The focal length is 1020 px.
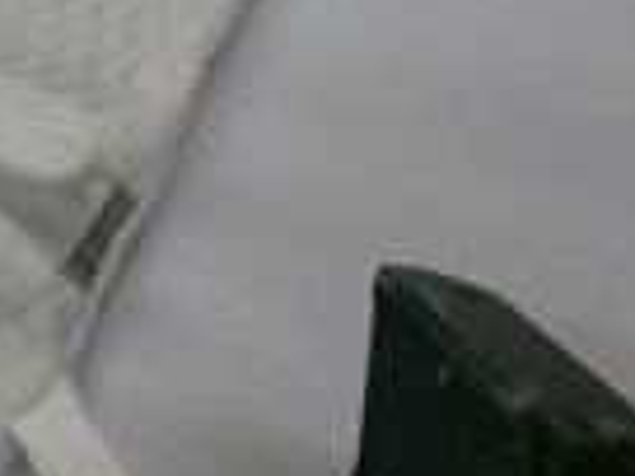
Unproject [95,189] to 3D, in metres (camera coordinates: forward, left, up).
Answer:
(0.149, 0.033, 0.007)

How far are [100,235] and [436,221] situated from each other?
1.85 inches

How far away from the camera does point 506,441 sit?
0.078m

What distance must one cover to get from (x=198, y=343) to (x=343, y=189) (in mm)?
30

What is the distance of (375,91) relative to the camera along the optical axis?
0.159 meters

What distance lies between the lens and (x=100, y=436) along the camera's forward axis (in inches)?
5.29

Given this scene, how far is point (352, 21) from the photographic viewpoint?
6.57 inches

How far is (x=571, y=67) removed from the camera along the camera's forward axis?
6.25 inches

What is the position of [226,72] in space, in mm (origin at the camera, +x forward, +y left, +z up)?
(163, 15, 26)

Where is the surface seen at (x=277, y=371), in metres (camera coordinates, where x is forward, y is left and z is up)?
(0.136, 0.006, -0.018)

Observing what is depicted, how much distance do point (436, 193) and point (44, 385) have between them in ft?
0.198

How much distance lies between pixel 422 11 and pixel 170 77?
40mm

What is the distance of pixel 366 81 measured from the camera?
0.525 feet

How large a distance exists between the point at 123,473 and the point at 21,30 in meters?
0.082

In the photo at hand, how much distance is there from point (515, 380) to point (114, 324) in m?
0.076

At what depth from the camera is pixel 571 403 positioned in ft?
0.255

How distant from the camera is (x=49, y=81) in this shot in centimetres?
16.3

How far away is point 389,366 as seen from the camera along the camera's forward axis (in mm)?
96
